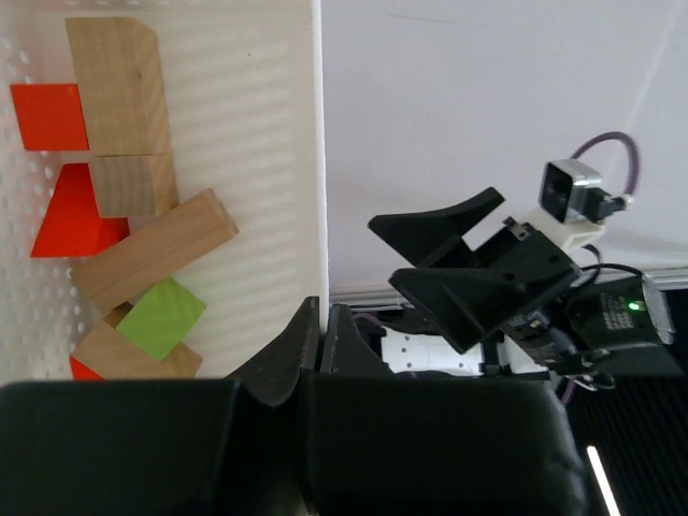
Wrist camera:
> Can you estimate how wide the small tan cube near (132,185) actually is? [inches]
It measures about 1.3 in.
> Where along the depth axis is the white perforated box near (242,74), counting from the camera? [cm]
Roughly 18.1 cm from the viewpoint.
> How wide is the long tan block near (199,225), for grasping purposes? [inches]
That'd be about 0.9 in.
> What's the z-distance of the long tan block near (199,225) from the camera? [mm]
The long tan block near (199,225) sits about 191 mm away.
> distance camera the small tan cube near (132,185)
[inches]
It's about 7.2 in away.
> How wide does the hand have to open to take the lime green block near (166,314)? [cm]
I'd put it at 3.7 cm.
